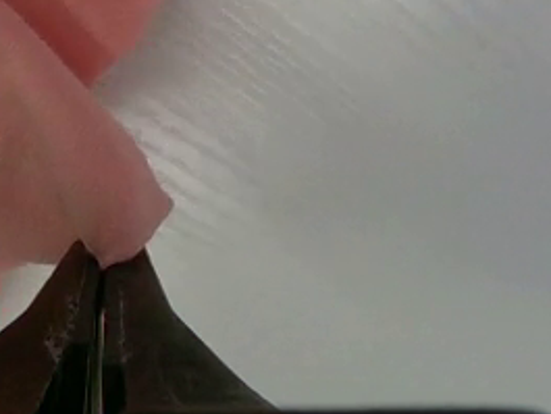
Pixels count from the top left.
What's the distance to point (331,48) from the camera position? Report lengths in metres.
About 0.172m
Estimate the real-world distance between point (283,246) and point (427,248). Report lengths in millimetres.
About 34mm
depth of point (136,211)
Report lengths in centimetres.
About 13.6cm
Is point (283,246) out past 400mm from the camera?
No
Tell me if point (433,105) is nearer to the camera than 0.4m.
Yes
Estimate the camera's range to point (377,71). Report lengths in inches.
About 7.0in
